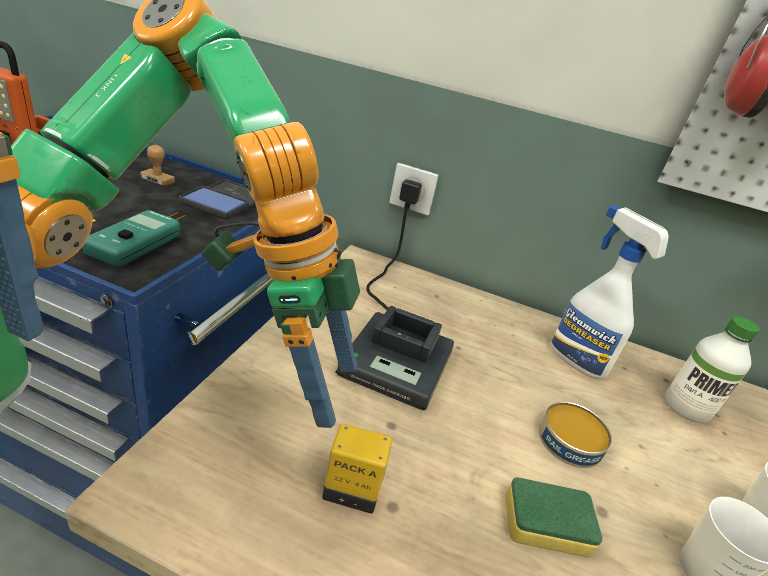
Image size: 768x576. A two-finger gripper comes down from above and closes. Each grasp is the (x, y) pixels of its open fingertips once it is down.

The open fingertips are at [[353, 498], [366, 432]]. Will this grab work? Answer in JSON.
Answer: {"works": true}

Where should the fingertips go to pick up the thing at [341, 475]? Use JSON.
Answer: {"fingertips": [[319, 461], [395, 464]]}

